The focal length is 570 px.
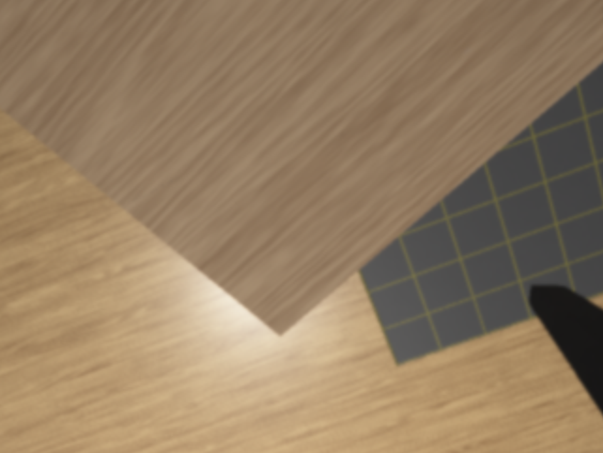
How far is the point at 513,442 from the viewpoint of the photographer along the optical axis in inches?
55.80

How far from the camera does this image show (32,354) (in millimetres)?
1187

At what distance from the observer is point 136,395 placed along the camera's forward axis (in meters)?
1.260

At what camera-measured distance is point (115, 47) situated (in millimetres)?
283

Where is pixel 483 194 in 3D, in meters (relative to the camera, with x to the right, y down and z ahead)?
(0.107, -0.021, 0.348)

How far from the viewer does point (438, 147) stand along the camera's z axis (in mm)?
328

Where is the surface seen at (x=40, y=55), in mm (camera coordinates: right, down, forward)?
(-137, -89, 281)

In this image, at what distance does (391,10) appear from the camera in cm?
28.9

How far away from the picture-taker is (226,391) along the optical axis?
1277 millimetres

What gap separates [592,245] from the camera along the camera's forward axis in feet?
1.219

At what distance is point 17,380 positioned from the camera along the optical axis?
1.214 meters

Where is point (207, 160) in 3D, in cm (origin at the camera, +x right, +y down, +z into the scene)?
(-5.3, -3.8, 31.8)
